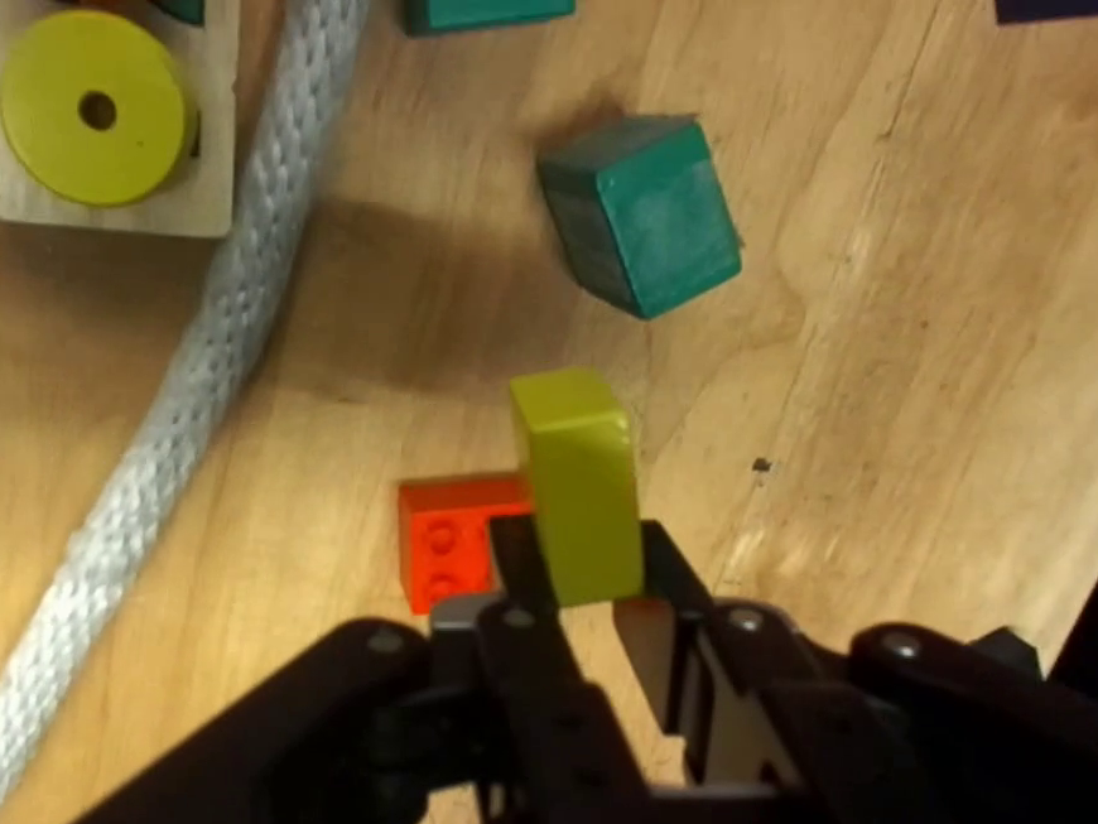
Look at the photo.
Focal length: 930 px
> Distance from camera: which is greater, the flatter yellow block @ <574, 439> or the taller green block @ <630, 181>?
the taller green block
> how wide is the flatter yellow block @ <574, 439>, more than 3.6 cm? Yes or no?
no
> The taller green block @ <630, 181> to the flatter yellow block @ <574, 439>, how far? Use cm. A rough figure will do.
About 8 cm apart.
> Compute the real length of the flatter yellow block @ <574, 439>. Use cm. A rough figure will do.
I'd guess 4 cm.
